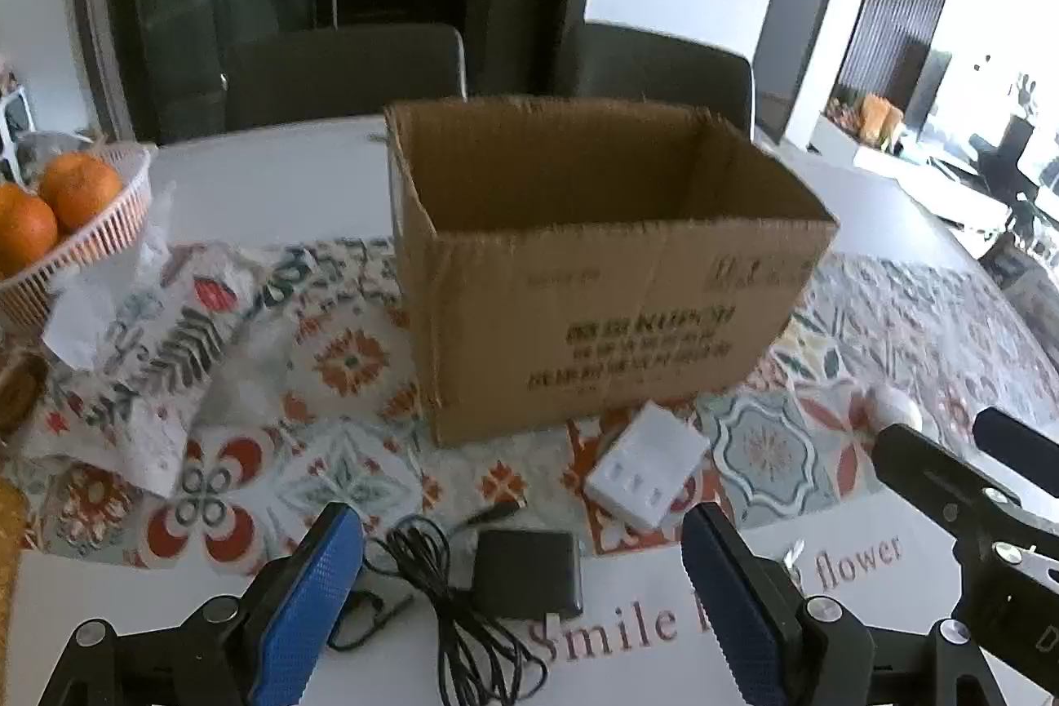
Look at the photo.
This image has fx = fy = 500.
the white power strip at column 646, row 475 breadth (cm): 5.1
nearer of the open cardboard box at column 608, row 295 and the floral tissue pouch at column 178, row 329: open cardboard box
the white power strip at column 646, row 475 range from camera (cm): 27.8
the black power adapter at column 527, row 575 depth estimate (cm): 22.7
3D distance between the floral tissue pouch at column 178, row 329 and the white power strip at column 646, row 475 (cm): 30.4
